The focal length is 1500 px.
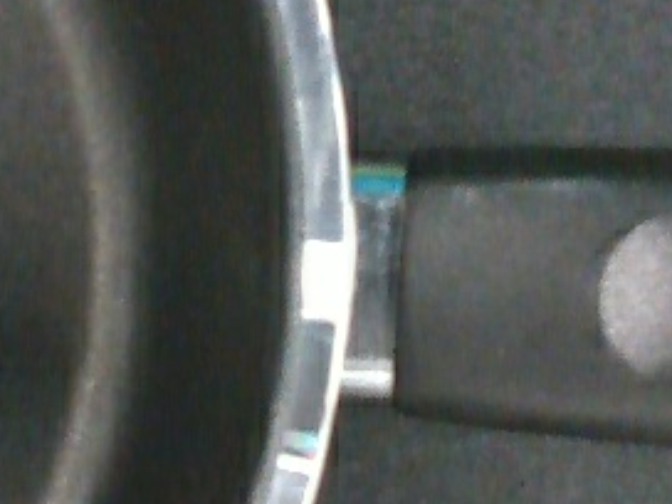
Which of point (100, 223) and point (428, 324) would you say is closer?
point (428, 324)

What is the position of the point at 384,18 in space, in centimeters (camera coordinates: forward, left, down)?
(20.6, -0.6, -3.1)

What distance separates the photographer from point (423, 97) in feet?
0.677

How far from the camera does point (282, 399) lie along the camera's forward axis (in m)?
0.166

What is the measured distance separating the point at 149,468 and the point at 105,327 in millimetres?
21

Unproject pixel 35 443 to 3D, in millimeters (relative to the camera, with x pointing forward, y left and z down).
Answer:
(199, 40, 26)

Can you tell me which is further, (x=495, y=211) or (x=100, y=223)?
(x=100, y=223)

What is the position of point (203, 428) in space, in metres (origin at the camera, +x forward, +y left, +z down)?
(0.182, 0.016, 0.022)

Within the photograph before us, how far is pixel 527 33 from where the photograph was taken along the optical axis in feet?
0.682

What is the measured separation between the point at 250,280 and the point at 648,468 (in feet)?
0.213

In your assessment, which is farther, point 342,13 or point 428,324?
point 342,13

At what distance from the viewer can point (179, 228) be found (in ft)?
0.627

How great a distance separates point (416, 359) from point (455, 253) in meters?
0.013

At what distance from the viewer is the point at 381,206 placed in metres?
0.172

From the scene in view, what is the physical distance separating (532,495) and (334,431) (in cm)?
2.8

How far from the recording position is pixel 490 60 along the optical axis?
207 millimetres

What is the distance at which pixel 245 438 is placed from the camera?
17.3 cm

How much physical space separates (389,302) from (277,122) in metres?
0.024

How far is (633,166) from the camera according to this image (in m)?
0.167

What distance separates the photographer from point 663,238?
6.42 inches
